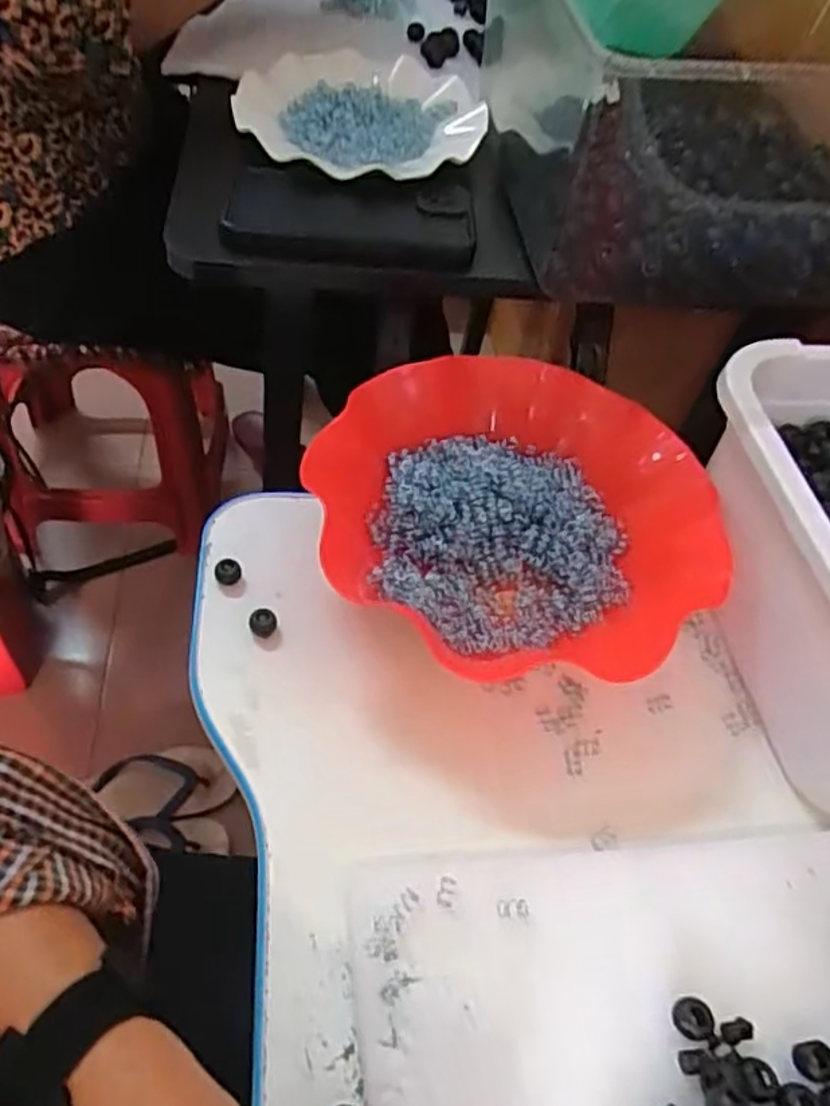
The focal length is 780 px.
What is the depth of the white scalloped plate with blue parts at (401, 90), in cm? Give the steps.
Edges: (232, 114), (488, 114)
Physical span ≈ 19.1 cm
Apparent span = 488 - 232 = 256 px
Distance = focal length * physical span / apparent span = 780 * 19.1 / 256 = 58.2 cm
